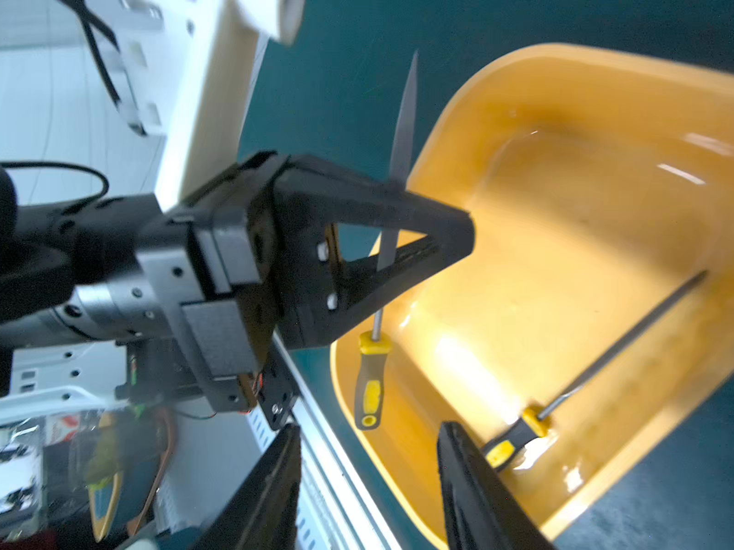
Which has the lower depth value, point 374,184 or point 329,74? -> Point 374,184, by the look of it.
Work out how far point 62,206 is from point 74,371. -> Around 236 millimeters.
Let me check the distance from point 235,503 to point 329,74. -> Straight line: 402 millimeters.
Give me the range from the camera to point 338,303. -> Maybe 113 millimeters.
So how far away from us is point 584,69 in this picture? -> 151 millimeters from the camera.
